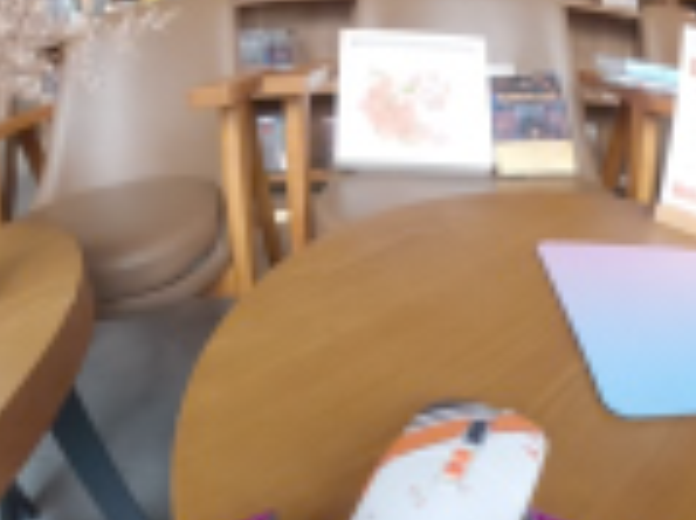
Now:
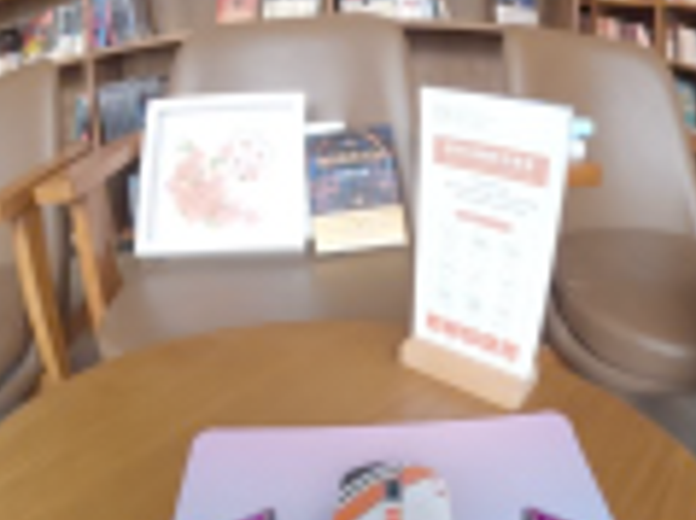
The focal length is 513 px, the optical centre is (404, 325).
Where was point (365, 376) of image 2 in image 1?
[633, 223]
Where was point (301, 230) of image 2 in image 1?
[486, 153]
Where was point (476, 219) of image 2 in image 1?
out of view
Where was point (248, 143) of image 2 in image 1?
[436, 75]
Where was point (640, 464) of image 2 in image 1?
out of view
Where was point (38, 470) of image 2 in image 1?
[384, 265]
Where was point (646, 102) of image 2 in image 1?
out of view
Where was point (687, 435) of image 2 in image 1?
out of view
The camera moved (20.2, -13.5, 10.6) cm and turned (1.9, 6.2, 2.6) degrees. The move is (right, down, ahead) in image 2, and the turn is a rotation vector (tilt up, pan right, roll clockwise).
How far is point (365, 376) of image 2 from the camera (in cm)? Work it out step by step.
In image 1: (633, 223)
Lens distortion: too large to triangulate
Depth by eye ≈ 39.2 cm
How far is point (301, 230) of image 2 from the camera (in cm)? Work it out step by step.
In image 1: (486, 153)
Lens distortion: too large to triangulate
Depth by eye ≈ 80.9 cm
